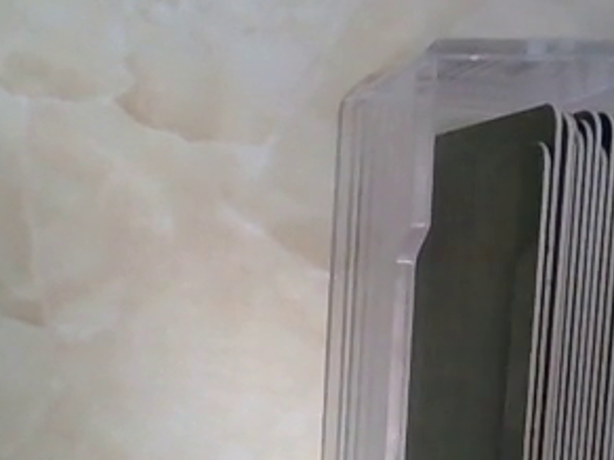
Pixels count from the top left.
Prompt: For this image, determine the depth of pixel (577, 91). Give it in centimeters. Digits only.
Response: 15.0

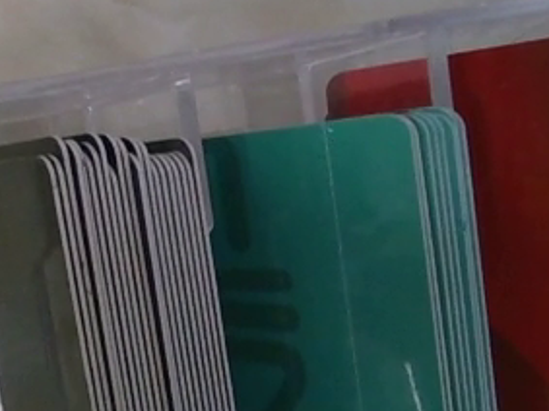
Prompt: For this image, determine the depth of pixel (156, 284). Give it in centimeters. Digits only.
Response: 9.4

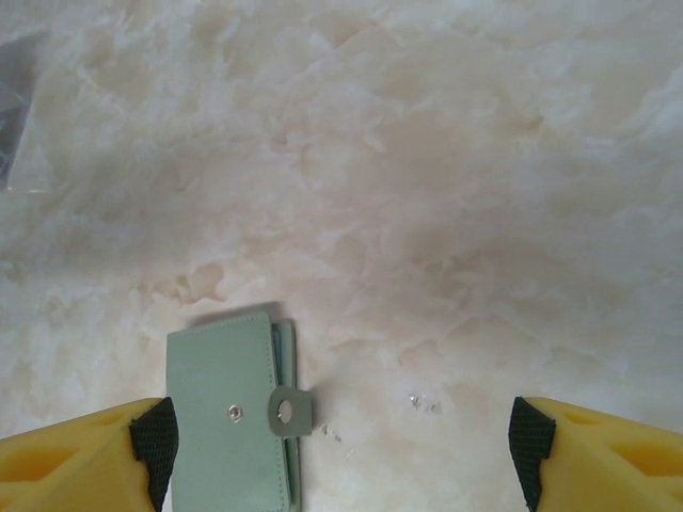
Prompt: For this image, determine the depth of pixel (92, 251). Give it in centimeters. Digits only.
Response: 32.9

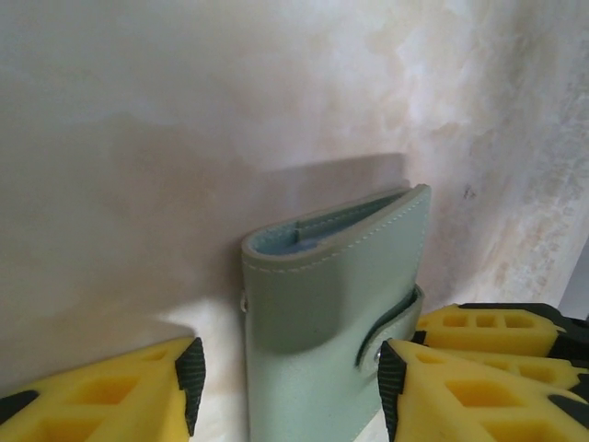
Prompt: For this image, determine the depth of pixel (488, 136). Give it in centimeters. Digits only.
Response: 16.8

